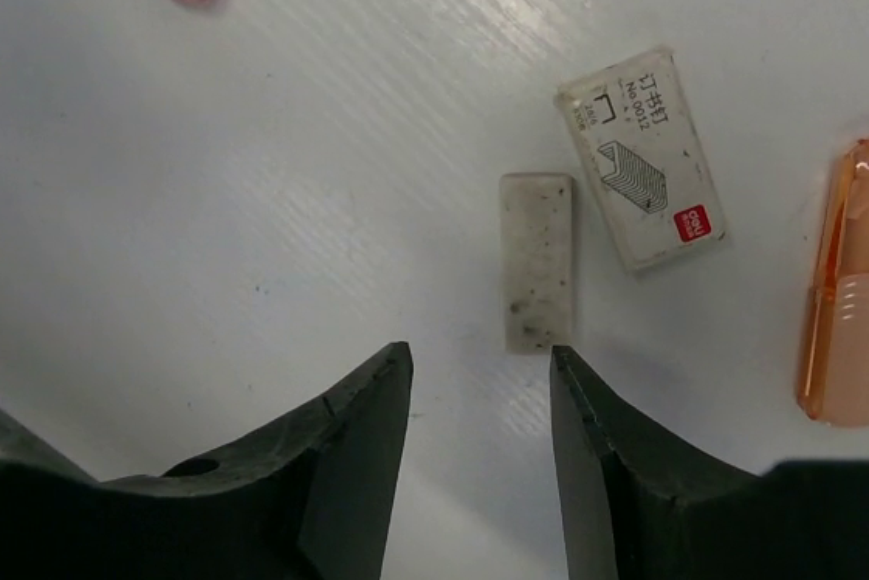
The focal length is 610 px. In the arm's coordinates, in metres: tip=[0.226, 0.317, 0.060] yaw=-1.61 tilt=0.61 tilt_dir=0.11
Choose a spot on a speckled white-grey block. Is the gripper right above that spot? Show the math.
Speckled white-grey block: at (538, 200)
Where the gripper would land: (498, 304)
Gap right in the image: about 0.013 m
Gap up in the image: about 0.035 m
Image right, in the arm's axes = (cos(yaw), sin(yaw)) = (cos(-1.61), sin(-1.61)) = (-0.039, -0.999)
Image up, in the arm's axes = (-sin(yaw), cos(yaw)) = (0.999, -0.039)
Move = gap right * image right + gap up * image up = 0.013 * (-0.039, -0.999) + 0.035 * (0.999, -0.039) = (0.034, -0.014) m
Target = tip + move = (0.226, 0.317) + (0.034, -0.014) = (0.260, 0.303) m
Length of the move = sqrt(0.034^2 + (-0.014)^2) = 0.037 m
Lined up (within 0.02 m)? 0.037 >= 0.02, so no
